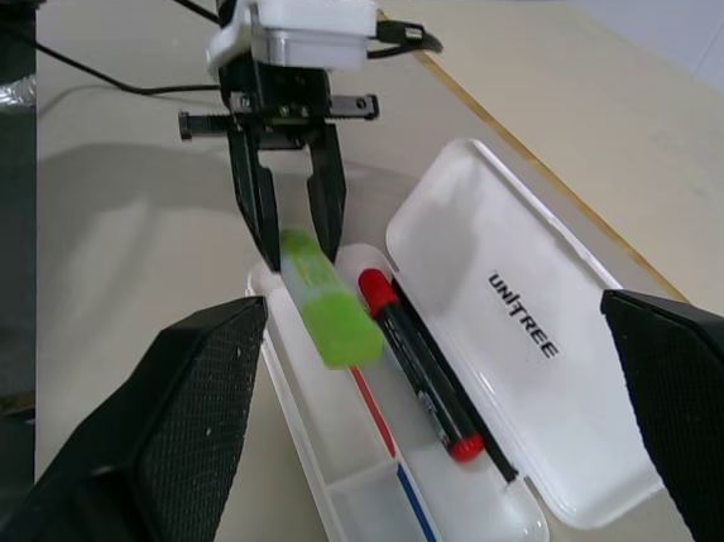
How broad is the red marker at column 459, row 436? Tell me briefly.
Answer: Maybe 1.8 centimetres.
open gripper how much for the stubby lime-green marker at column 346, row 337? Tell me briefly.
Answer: 2.5 centimetres, roughly.
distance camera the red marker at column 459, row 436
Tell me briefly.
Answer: Estimated at 24.5 centimetres.
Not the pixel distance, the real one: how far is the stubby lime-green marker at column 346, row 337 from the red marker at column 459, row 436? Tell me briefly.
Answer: ~8.0 centimetres
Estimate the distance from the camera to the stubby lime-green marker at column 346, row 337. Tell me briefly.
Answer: Around 21.7 centimetres.
